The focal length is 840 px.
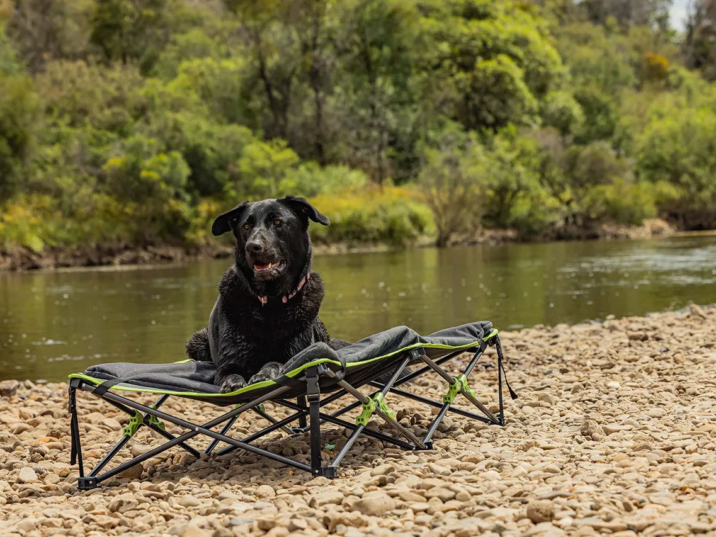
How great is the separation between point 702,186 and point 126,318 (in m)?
39.0

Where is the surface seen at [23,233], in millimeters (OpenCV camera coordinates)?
(-13162, -1388, 32958)

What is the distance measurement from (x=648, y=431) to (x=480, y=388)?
217 centimetres

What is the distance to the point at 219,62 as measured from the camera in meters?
50.1

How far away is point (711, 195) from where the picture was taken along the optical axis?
45.2 meters

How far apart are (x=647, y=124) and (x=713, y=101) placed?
9587 mm

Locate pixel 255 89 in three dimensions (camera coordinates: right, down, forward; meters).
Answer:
(-5.70, -9.93, 46.70)

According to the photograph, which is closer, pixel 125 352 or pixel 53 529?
pixel 53 529

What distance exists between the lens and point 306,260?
15.4 ft

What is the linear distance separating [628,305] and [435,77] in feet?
132

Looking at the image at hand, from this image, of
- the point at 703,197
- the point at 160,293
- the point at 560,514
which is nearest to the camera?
the point at 560,514

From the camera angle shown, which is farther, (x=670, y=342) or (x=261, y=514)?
(x=670, y=342)

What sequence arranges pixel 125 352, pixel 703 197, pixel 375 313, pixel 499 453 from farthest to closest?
pixel 703 197 → pixel 375 313 → pixel 125 352 → pixel 499 453

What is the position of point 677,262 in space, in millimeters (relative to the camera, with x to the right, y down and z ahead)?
(8365, -165, 22162)

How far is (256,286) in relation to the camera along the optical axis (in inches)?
180

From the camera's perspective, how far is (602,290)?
625 inches

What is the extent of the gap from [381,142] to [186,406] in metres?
42.3

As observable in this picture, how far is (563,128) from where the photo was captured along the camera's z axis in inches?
2116

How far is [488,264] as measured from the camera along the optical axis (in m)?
24.6

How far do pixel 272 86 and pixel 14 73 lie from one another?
14072 mm

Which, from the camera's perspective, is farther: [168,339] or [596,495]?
[168,339]

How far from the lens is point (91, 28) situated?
56.3 metres

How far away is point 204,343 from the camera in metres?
5.28
